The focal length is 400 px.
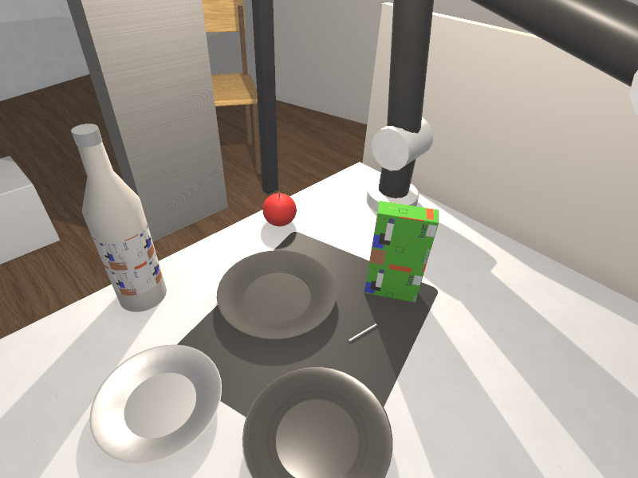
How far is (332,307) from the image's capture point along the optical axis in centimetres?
65.8

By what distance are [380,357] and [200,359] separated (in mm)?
266

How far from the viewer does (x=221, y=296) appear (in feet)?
2.193

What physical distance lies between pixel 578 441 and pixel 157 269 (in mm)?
648

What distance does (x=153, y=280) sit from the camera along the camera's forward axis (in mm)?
644

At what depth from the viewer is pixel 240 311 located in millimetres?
659

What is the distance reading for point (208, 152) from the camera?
6.217 ft

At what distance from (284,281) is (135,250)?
250 millimetres

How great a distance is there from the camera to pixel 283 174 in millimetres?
2438

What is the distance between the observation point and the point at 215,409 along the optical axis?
0.522 metres

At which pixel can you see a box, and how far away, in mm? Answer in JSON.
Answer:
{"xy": [400, 250], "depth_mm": 636}

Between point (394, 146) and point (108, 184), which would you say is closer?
point (108, 184)

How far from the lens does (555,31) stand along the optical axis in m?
0.485

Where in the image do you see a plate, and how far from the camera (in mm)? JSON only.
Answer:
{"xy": [276, 294], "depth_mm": 698}

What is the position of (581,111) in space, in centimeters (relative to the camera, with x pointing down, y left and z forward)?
(-21.6, -44.3, 68.3)

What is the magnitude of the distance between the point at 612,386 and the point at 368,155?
0.720 m

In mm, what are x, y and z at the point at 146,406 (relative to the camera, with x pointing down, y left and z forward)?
(223, 229, 537)

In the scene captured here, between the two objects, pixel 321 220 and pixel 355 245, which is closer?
pixel 355 245

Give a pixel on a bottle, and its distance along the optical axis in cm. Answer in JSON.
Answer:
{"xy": [118, 227], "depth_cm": 55.4}
